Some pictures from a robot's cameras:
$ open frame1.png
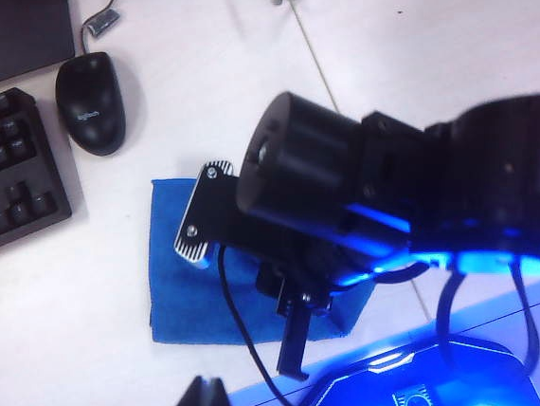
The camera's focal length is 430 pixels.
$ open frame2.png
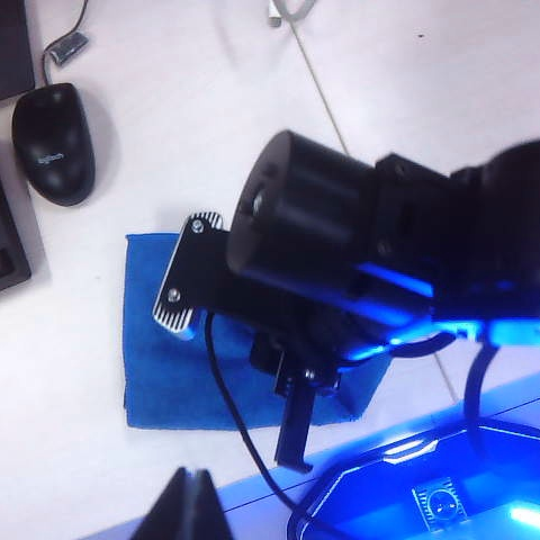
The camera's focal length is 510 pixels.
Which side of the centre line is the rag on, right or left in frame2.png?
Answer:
Left
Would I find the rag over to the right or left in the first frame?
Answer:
Left
